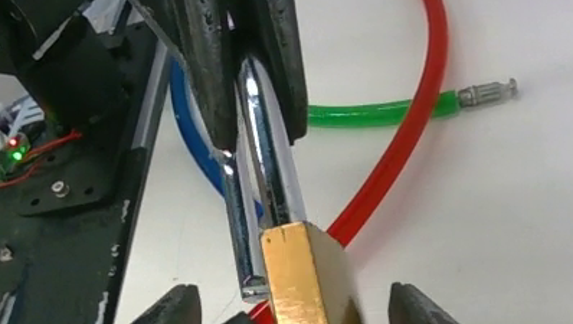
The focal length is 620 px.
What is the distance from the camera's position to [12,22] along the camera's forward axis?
14.44 inches

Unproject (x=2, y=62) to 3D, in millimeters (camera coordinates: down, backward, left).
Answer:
(-59, -389, 173)

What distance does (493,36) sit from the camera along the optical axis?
0.399 metres

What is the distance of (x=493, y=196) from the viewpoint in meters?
0.315

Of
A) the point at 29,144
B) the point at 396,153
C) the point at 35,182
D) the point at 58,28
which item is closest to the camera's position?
the point at 396,153

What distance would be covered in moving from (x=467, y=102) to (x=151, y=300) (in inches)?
8.24

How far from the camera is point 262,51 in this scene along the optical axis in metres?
0.134

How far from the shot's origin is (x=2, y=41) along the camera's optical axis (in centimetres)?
37.1

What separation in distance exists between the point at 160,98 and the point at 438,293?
0.888ft

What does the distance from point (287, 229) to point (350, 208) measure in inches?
8.12

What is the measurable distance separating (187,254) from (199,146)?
0.259ft

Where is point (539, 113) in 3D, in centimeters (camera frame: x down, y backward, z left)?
(-2.7, -34.4, -14.0)

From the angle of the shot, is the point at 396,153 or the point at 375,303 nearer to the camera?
the point at 375,303

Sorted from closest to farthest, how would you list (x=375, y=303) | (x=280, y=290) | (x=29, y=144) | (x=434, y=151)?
(x=280, y=290) → (x=375, y=303) → (x=434, y=151) → (x=29, y=144)

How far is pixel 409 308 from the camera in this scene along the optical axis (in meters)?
0.119

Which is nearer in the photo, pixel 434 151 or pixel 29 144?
pixel 434 151

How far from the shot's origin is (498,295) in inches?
10.86

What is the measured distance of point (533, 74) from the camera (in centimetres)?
36.5

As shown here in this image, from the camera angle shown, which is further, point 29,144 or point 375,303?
point 29,144

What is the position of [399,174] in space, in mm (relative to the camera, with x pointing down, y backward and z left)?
(8, -343, -63)

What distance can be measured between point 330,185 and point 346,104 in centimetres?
6.5

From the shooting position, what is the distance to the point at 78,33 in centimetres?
41.8

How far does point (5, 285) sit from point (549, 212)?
31.1cm
